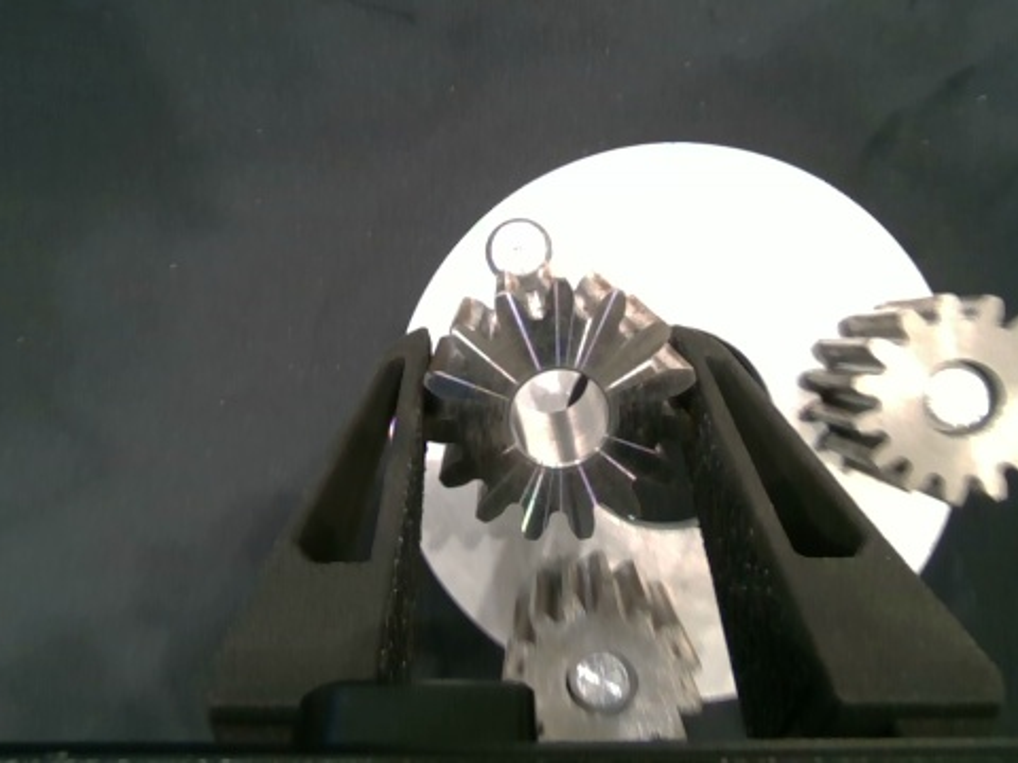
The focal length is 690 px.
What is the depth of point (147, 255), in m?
0.188
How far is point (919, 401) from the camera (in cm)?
14.0
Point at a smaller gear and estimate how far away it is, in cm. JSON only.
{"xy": [938, 393], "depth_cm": 14.2}
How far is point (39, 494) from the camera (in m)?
0.195
